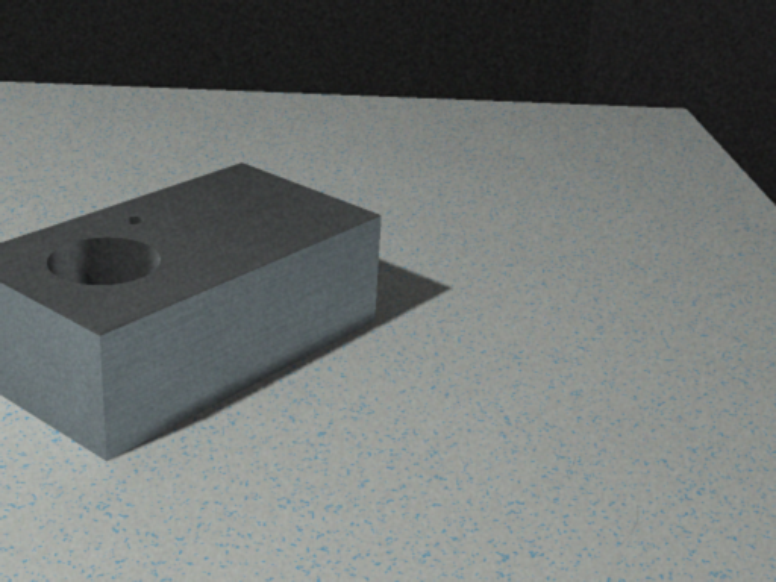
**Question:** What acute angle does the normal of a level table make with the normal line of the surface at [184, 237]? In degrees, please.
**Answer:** 0

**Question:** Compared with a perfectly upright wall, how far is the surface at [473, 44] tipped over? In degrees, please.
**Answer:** 0

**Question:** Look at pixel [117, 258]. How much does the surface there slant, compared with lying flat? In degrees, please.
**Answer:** 90

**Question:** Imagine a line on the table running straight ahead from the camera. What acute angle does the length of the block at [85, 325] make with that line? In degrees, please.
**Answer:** 37

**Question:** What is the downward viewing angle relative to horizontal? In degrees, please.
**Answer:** 27

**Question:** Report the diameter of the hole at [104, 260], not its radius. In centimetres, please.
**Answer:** 3.0

